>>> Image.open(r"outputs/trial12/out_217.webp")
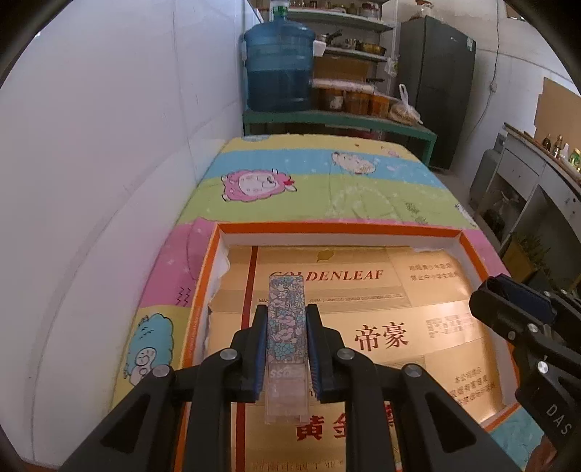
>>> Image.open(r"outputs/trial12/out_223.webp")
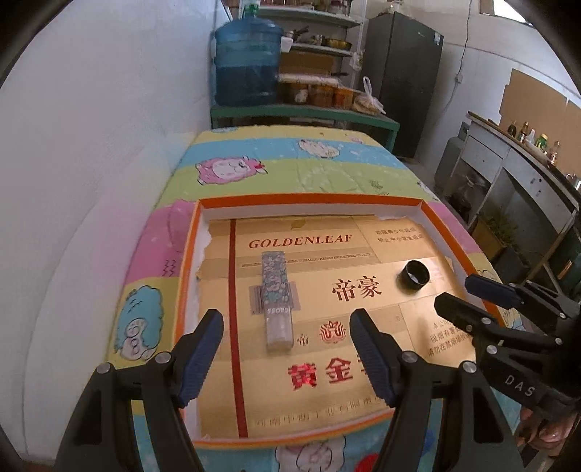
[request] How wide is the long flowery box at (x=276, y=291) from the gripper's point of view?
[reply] 0.9in
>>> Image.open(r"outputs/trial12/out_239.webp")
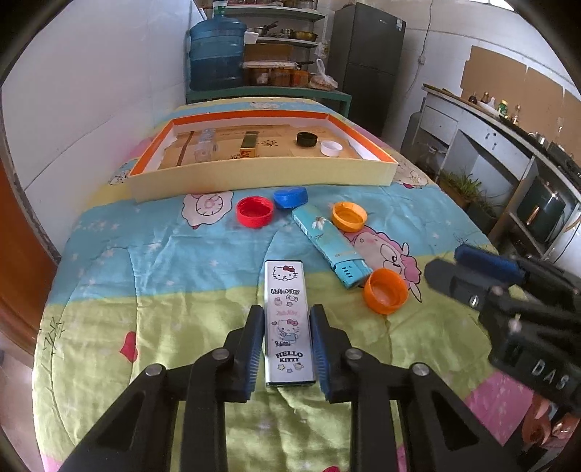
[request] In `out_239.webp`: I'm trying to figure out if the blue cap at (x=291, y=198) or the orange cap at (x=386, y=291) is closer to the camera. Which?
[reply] The orange cap
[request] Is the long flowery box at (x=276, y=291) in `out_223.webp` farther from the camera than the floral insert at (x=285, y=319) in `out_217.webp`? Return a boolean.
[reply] True
